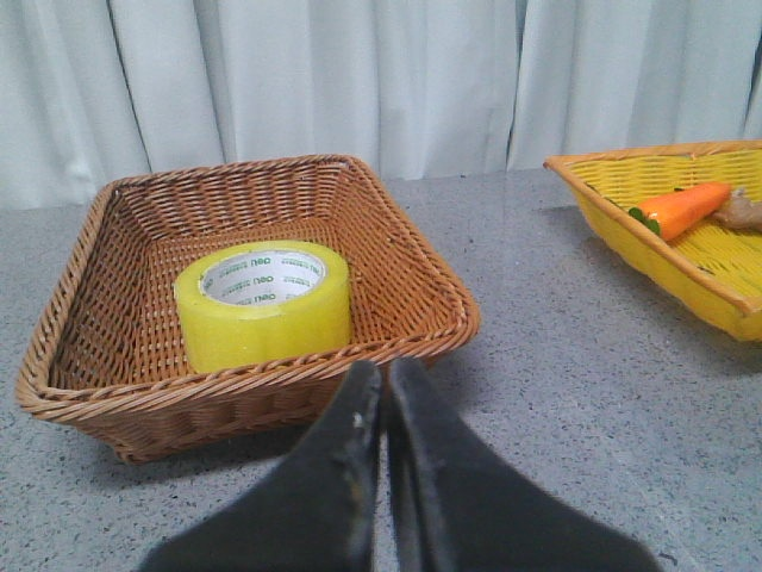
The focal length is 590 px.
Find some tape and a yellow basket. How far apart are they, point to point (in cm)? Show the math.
Tape: at (289, 303), depth ≈ 34.9 cm
Yellow basket: at (716, 283), depth ≈ 36.4 cm
Difference in the image plane ≈ 26.0 cm
Depth difference = 36.4 - 34.9 = 1.5 cm
Distance = sqrt(difference in the image plane^2 + depth difference^2) = sqrt(26.0^2 + 1.5^2) = 26.0 cm
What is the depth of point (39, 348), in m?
0.311
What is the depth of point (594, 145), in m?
0.779
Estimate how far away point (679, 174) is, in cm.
58.9
